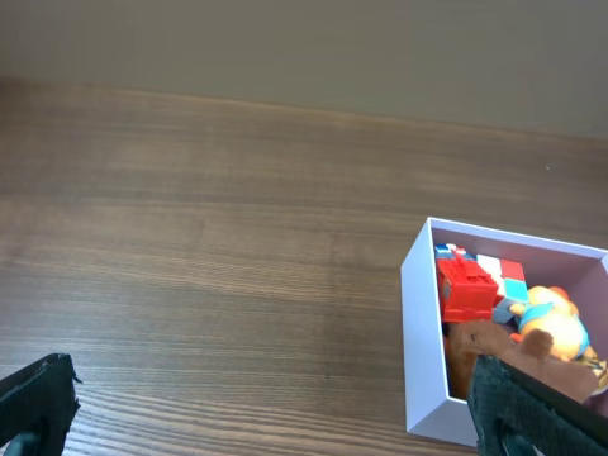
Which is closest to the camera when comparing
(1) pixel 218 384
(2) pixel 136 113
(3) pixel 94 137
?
(1) pixel 218 384

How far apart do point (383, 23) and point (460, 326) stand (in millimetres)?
439

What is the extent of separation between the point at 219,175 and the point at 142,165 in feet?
0.362

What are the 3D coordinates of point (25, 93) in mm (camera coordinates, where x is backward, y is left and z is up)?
(-641, 458, 223)

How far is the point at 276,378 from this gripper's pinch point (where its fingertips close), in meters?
0.321

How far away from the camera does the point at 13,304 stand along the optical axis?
1.325 feet

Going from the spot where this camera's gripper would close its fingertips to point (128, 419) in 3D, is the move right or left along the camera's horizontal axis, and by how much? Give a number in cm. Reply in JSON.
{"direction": "left", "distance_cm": 14.8}

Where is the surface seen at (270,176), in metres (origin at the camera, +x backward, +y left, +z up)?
(-0.582, 0.049, 0.073)

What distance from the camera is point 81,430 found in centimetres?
34.0

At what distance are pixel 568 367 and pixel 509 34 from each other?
18.79 inches

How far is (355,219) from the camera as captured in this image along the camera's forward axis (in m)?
0.548

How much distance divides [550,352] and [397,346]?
0.138m

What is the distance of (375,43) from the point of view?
62.2cm

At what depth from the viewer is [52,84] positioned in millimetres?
665

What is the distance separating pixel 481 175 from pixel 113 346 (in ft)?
1.827

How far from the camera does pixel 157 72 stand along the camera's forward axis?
0.659m

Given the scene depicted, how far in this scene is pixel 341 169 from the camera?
611 millimetres

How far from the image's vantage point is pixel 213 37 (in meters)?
0.615

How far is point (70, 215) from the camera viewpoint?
0.490 m

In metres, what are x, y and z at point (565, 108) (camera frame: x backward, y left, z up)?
(-0.703, -0.428, 0.197)

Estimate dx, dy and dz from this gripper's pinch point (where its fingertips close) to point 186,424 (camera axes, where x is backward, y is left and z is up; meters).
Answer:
(-0.262, 0.096, -0.141)

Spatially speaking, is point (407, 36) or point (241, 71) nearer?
point (407, 36)

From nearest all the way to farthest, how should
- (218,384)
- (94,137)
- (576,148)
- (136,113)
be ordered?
(218,384)
(94,137)
(136,113)
(576,148)

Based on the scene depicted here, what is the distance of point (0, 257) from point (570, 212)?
74.6 centimetres

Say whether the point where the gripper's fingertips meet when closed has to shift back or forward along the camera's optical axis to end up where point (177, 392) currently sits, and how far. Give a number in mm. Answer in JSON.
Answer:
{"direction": "forward", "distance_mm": 278}

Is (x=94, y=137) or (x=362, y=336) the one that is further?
(x=94, y=137)

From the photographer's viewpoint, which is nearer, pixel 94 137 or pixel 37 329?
pixel 37 329
